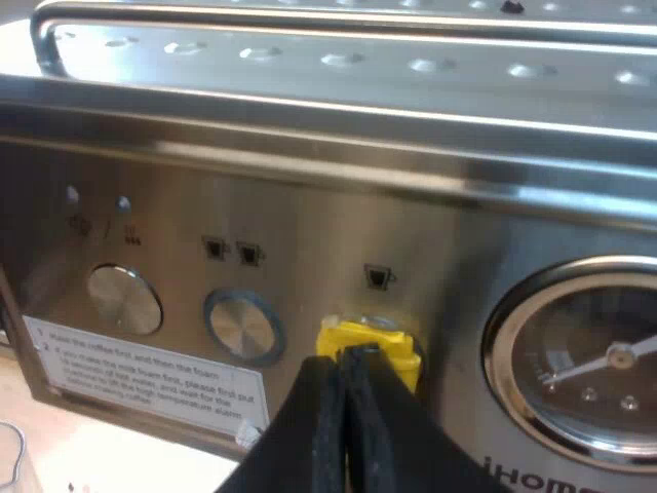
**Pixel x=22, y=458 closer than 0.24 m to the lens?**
nope

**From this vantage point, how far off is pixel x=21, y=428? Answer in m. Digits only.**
0.465

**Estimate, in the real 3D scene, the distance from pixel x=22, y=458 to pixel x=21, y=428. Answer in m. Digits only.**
0.030

